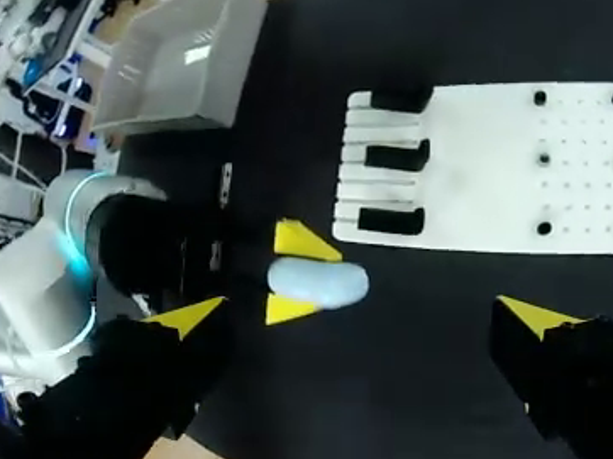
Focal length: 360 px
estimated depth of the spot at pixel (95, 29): 124.1 inches
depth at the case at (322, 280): 7.3 inches
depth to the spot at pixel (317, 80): 15.8 inches
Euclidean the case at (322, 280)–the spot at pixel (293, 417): 10.4 inches
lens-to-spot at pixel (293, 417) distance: 14.5 inches
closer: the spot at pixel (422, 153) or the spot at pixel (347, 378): The spot at pixel (422, 153)
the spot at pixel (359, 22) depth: 15.0 inches
